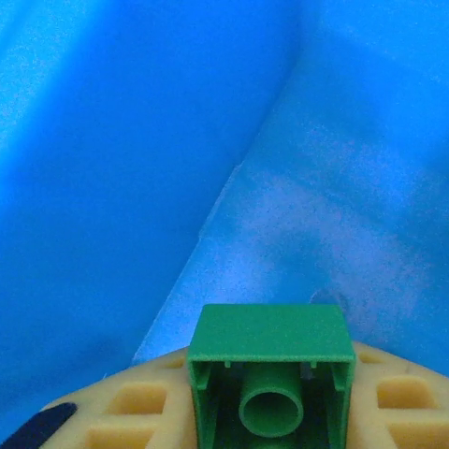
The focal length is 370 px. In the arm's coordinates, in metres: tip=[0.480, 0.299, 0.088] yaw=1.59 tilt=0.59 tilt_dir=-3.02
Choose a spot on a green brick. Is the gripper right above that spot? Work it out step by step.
Green brick: at (271, 346)
Where the gripper would land: (270, 363)
Offset right in the image: about 0.002 m
Offset up in the image: about 0.009 m
Image right, in the arm's axes = (cos(yaw), sin(yaw)) = (cos(1.59), sin(1.59)) = (-0.019, 1.000)
Image up, in the arm's axes = (-sin(yaw), cos(yaw)) = (-1.000, -0.019)
Move = offset right * image right + offset up * image up = 0.002 * (-0.019, 1.000) + 0.009 * (-1.000, -0.019) = (-0.009, 0.002) m
Goal = tip + move = (0.480, 0.299) + (-0.009, 0.002) = (0.471, 0.301) m
Distance to move = sqrt((-0.009)^2 + 0.002^2) = 0.009 m
Lined up (within 0.02 m)? 0.009 < 0.02, so yes
